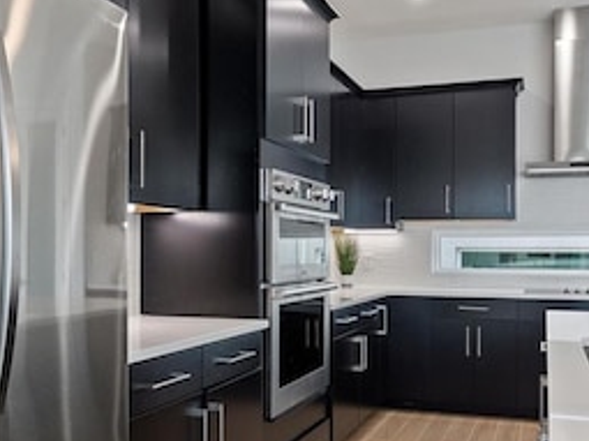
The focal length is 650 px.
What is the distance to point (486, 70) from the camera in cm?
511

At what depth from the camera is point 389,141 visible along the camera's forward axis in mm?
5013

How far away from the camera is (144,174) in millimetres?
2319

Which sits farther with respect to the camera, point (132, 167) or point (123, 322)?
point (132, 167)

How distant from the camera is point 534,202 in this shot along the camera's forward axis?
493cm

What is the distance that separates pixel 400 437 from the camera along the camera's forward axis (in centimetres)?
403

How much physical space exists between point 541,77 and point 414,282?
1863 millimetres

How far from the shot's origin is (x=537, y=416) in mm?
4286

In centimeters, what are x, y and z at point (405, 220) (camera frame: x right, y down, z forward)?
(88, 1, 511)

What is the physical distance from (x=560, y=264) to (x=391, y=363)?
1.49 meters

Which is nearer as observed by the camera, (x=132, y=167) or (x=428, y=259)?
(x=132, y=167)

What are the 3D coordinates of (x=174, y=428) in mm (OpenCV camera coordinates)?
(-376, 661, 2061)

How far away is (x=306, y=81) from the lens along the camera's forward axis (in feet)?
10.6

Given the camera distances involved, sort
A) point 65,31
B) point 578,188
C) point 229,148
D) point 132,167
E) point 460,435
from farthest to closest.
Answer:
1. point 578,188
2. point 460,435
3. point 229,148
4. point 132,167
5. point 65,31

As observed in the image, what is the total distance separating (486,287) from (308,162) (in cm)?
232

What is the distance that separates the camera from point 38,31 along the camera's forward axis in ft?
4.26

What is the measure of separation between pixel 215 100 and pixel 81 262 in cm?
154

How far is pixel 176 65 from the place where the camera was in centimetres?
262

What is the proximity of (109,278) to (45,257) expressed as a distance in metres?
0.21

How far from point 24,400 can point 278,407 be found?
5.54ft

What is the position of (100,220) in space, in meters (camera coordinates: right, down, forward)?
(-0.42, 0.00, 1.45)

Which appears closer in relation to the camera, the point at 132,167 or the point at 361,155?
the point at 132,167

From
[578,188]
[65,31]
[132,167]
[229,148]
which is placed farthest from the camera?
[578,188]
